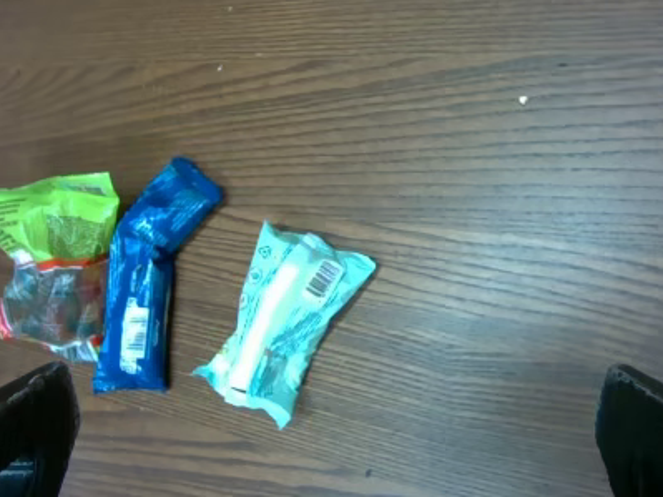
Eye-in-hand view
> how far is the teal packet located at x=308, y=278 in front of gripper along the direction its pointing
Something like 224 mm.
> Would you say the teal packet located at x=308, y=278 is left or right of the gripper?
It's left for the teal packet located at x=308, y=278.
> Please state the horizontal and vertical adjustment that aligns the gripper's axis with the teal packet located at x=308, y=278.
Move the gripper 18 mm left and 123 mm down.
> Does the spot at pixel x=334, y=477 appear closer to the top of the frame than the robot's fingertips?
No.
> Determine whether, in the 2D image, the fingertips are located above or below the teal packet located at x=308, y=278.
The fingertips appear below the teal packet located at x=308, y=278 in the 2D image.
